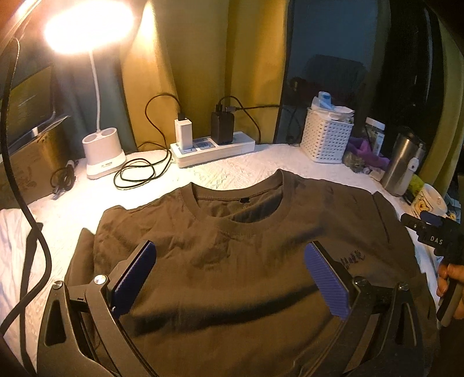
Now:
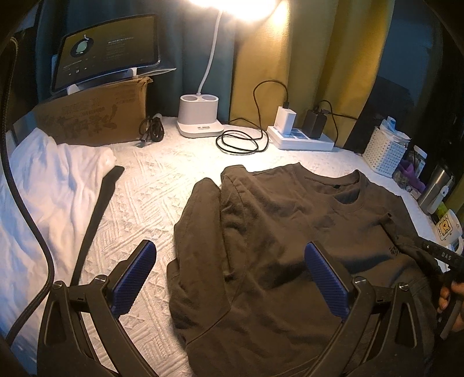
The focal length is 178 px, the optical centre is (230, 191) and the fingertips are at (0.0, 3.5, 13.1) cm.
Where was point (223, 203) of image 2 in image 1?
[93, 254]
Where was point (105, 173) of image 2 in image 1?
[28, 233]
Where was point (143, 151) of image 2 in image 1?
[57, 203]
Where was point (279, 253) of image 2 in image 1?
[137, 303]
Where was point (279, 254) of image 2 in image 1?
[136, 304]
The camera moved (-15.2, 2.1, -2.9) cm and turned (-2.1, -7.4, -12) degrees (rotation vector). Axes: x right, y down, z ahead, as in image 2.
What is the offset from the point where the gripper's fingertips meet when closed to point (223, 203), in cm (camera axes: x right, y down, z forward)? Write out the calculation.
Match in image 1: (93, 254)
Lens distortion: too large to triangulate
Depth ≈ 21.8 cm
Right of the camera = (x - centre x) * depth / focal length = (223 - 230) * 21.8 / 178 = -0.9 cm
Down from the camera = (y - centre y) * depth / focal length = (203 - 191) * 21.8 / 178 = 1.5 cm
From the fingertips = (right, down, depth) - fingertips = (-0.9, 1.5, 21.8) - (0.0, 3.5, 13.1) = (-0.9, -2.0, 8.7) cm
Between the fingers? no
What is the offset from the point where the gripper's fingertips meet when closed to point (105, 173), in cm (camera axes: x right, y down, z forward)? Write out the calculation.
Match in image 1: (28, 233)
Lens distortion: too large to triangulate
Depth ≈ 21.6 cm
Right of the camera ≈ -18.6 cm
Down from the camera ≈ -2.7 cm
From the fingertips = (right, down, depth) - fingertips = (-18.6, -2.7, 21.6) - (0.0, 3.5, 13.1) = (-18.6, -6.2, 8.5) cm
Between the fingers? no
